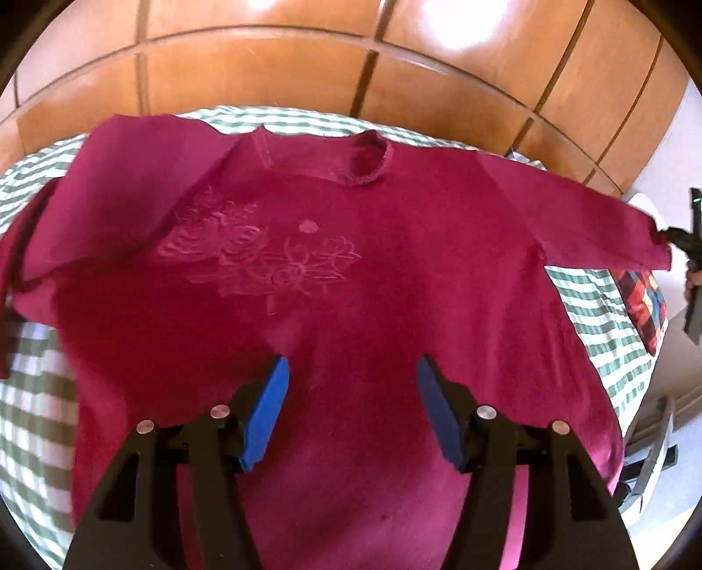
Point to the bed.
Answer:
(34, 416)

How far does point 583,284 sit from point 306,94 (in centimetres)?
53.3

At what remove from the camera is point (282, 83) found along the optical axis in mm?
349

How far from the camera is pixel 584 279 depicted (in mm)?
279

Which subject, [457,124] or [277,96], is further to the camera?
[457,124]

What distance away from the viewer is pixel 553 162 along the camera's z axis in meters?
0.539

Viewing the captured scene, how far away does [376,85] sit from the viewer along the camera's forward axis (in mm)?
376

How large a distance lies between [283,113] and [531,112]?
0.551m

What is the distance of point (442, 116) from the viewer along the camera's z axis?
0.440m

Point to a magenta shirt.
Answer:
(351, 285)

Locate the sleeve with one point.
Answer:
(614, 228)

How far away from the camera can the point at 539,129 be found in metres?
0.452

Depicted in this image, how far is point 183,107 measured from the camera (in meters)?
0.328

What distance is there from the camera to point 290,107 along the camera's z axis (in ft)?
1.280

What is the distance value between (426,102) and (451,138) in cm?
10.9

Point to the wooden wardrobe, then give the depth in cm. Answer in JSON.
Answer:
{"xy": [306, 70], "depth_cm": 33.6}

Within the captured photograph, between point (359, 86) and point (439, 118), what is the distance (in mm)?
179

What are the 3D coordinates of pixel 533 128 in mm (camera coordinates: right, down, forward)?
(446, -405, 454)

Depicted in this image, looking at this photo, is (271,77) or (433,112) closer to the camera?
(271,77)

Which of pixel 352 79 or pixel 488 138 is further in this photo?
pixel 488 138

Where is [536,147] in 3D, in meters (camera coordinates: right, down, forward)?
(0.482, -0.382, 0.502)
